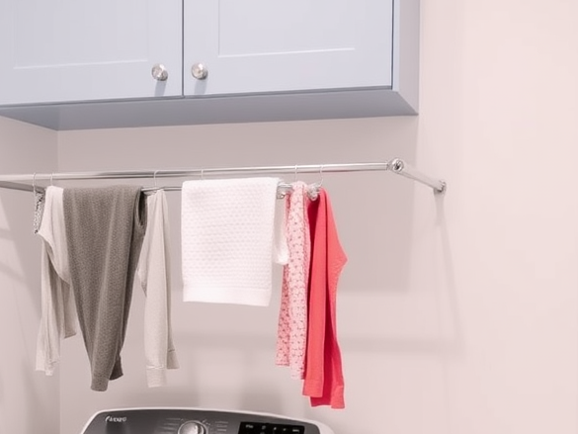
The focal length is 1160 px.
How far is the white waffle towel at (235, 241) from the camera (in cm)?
224.0
